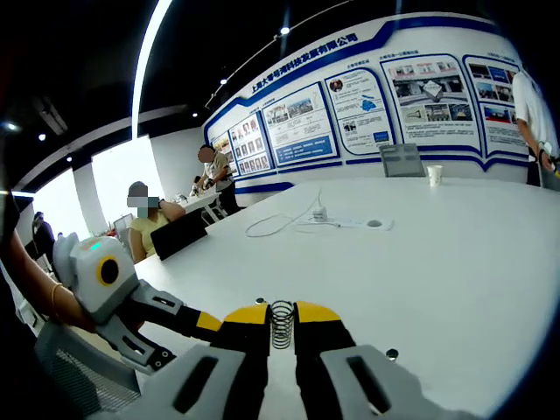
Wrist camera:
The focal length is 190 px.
I want to know how far the spot at 427,292 is from the camera.
Answer:
about 0.19 meters
In this picture, how far from the camera is the spot at 163,110?
Answer:
about 2.96 meters
Going by depth from the camera, is the spot at 389,113 the nearer one relative to the spot at 311,136?
Answer:
yes
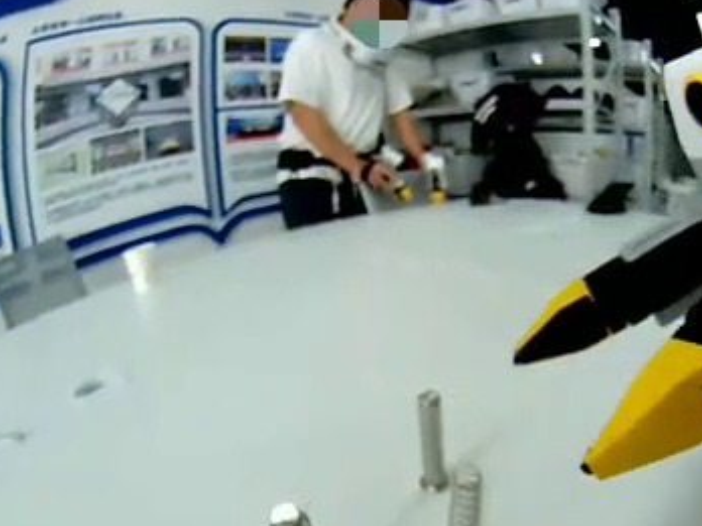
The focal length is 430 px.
I want to know how far the loose spring at 462,510 is from the camera.
Answer:
about 0.18 meters
In this picture, how far from the camera is the spot at 493,357?
Answer:
about 0.35 meters
Going by depth from the camera, is the spot at 277,492 the nearer one relative to the spot at 630,448?
Answer:
no
